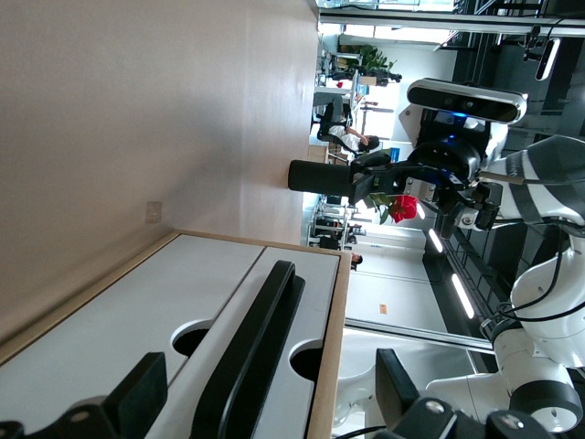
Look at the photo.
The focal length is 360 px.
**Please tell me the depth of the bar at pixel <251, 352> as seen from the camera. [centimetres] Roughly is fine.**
approx. 19 centimetres

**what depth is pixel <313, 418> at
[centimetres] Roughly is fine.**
approx. 19 centimetres

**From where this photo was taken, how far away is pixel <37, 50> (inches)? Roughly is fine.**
approx. 9 inches

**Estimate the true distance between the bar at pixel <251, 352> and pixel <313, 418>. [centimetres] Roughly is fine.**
approx. 5 centimetres

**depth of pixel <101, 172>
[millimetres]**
approx. 285 millimetres

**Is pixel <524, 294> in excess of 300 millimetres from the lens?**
yes

